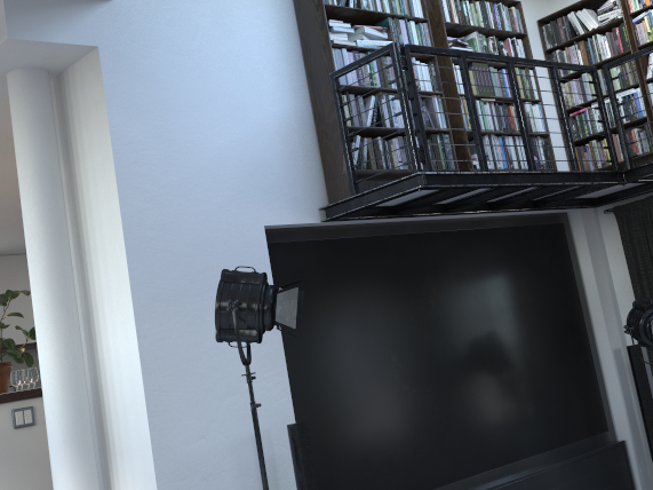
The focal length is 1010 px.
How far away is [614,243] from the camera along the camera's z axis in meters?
8.65

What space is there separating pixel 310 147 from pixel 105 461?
2321 mm

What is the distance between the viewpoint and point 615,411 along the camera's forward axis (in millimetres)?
8465

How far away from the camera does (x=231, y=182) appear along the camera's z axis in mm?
6309

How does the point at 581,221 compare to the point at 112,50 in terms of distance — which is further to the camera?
the point at 581,221

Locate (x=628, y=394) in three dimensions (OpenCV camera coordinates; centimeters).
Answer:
(254, 126, 848)

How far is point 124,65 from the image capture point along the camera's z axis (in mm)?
5982

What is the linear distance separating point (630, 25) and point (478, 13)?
4.32 feet

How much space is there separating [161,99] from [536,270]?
3.61 meters

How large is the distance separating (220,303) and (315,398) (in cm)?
150

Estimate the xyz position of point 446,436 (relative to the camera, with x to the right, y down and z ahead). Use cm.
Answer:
(85, 134, 720)

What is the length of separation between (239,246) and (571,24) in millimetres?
4007

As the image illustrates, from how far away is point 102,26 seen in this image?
5.94m

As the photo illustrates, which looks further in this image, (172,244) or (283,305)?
(172,244)

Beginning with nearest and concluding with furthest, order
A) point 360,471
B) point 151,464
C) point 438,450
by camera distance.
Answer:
point 151,464 < point 360,471 < point 438,450

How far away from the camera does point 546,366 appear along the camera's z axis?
8053 millimetres

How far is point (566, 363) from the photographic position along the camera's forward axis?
822 cm

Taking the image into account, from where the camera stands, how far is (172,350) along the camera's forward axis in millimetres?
5819

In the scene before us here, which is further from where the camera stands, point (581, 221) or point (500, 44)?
point (581, 221)

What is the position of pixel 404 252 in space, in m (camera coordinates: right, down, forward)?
(0.56, 0.05, 7.30)

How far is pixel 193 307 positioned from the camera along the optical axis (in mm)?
5962

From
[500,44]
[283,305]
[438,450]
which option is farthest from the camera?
[500,44]

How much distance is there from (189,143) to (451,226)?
2374 millimetres
